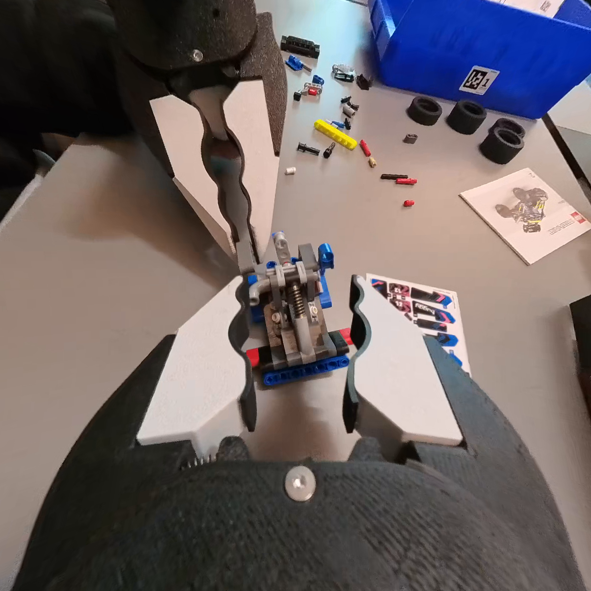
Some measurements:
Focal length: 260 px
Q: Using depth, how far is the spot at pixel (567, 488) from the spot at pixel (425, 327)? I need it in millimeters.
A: About 136 millimeters.
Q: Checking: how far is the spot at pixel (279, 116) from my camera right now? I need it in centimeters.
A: About 15.5 centimeters.
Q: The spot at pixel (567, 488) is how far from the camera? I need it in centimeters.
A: About 17.1 centimeters.
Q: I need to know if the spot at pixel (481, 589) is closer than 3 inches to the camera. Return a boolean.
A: True
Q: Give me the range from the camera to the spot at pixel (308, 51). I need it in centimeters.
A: About 38.3 centimeters.
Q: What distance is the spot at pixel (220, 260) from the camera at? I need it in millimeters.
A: About 210 millimeters.
